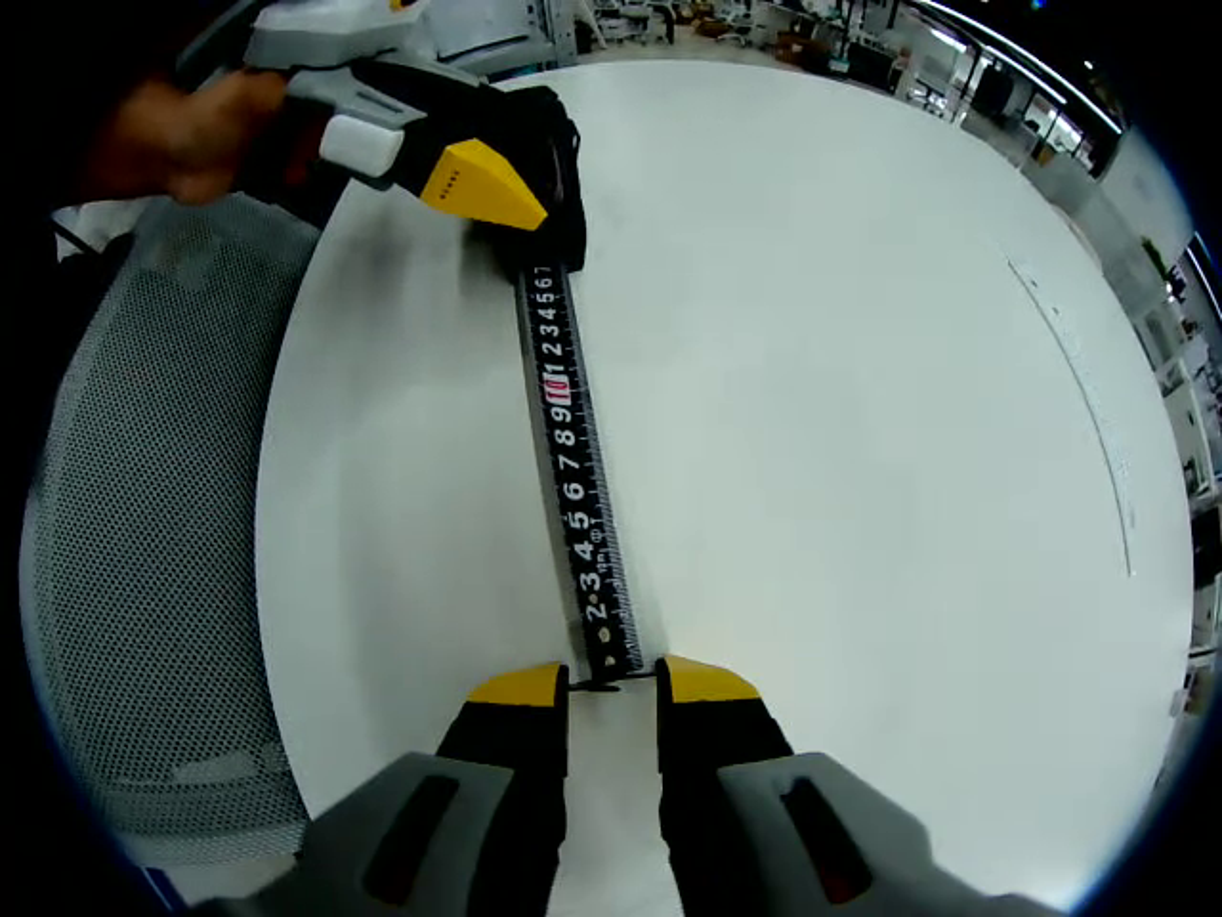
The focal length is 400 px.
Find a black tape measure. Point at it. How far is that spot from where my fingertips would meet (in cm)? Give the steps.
Where the fingertips would meet: at (630, 657), depth ≈ 12.5 cm
Black tape measure: at (583, 524), depth ≈ 13.6 cm
Forward = object depth - fingertip depth = 13.6 - 12.5 = 1.1 cm
Right of the fingertips ≈ -1.6 cm
Down from the fingertips ≈ -4.4 cm
Distance = sqrt(forward^2 + right^2 + down^2) = sqrt(1.1^2 + (-1.6)^2 + (-4.4)^2) = 4.8 cm
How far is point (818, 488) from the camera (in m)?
0.142
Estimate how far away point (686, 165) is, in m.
0.211
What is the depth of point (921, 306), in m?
0.171
